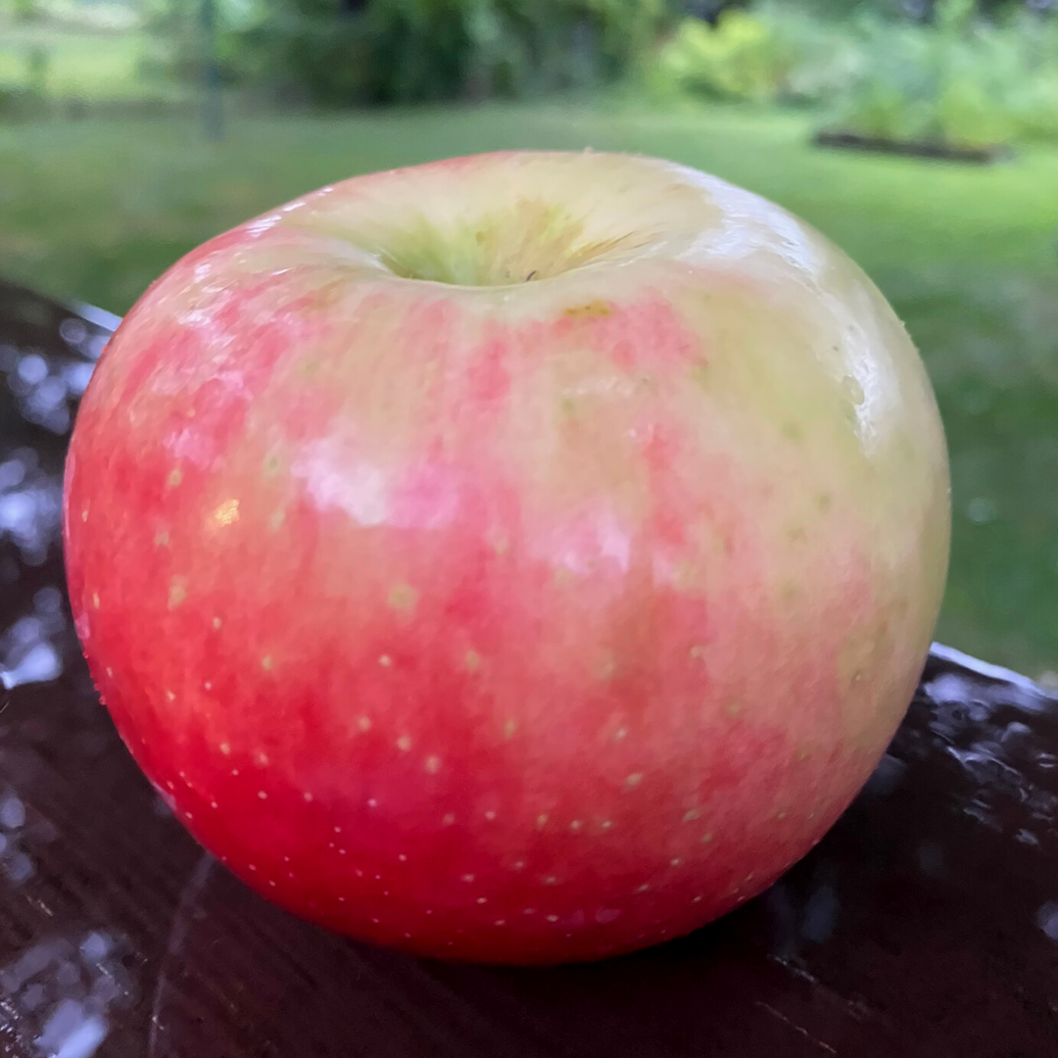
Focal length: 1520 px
The estimated depth of the apple near x=509, y=546 from the camera is 130 mm.
The width across the apple near x=509, y=546 works out to 80 mm.
